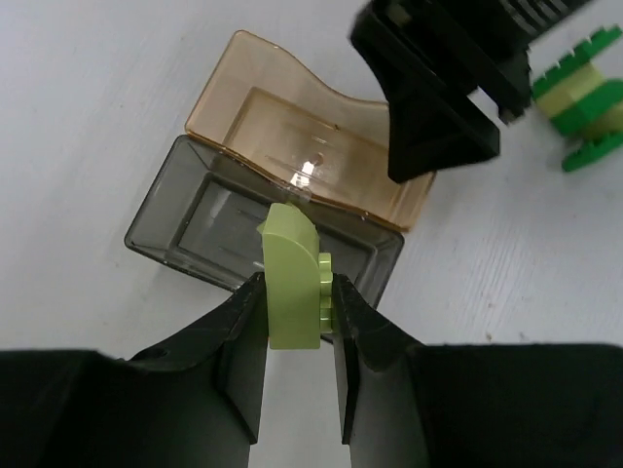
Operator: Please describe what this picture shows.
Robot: A black gripper holds a pale yellow-green toy brick above a pale surface on which two translucent containers, one amber and one smoky grey, stand side by side, with another black robotic part and some green and yellowish bricks nearby.
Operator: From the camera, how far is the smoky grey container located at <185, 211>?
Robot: approx. 0.297 m
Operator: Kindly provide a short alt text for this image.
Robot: A gripper holds a pale green toy brick over two translucent containers.
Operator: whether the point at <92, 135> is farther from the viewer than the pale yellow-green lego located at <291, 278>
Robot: yes
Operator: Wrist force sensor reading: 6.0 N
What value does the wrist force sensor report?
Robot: 6.0 N
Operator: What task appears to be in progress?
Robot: Placing a toy brick into a container.
